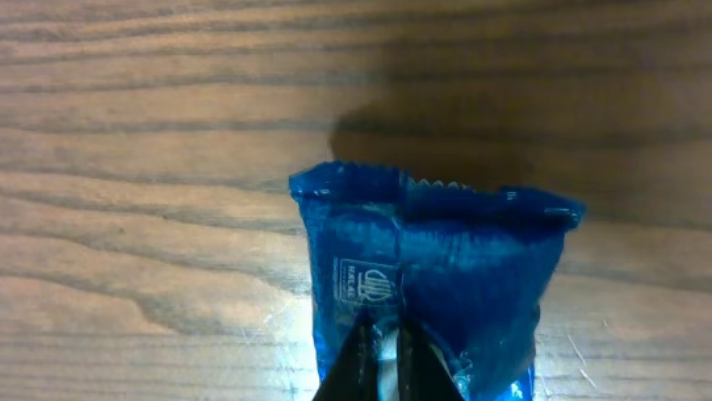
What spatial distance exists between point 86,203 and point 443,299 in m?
0.11

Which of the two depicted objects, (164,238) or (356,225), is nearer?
(356,225)

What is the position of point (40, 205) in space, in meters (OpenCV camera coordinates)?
(-0.100, 0.002, 0.138)

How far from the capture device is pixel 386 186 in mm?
90

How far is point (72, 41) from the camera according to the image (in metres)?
0.13

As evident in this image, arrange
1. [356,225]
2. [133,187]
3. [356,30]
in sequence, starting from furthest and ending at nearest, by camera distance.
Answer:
[133,187], [356,30], [356,225]

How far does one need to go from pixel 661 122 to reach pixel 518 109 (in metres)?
0.03

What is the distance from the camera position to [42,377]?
0.15 meters

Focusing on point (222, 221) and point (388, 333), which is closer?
point (388, 333)

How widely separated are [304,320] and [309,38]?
0.255 feet

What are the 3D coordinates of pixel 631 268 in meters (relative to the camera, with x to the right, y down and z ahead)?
(0.068, 0.017, 0.102)

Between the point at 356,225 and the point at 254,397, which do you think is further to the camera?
the point at 254,397

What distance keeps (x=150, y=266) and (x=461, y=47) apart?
0.360 feet

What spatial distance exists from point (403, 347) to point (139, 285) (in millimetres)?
95

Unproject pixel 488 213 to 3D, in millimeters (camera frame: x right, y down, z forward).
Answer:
(28, 3, 89)

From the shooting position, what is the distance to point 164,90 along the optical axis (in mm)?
122

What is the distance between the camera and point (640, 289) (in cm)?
10.2

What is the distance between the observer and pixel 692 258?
0.323 ft

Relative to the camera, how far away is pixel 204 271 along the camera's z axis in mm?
129

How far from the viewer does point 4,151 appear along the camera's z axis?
13.8 cm

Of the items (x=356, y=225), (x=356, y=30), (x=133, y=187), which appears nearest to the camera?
(x=356, y=225)

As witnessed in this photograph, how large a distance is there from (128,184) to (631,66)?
0.14 metres

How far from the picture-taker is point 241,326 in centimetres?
12.9
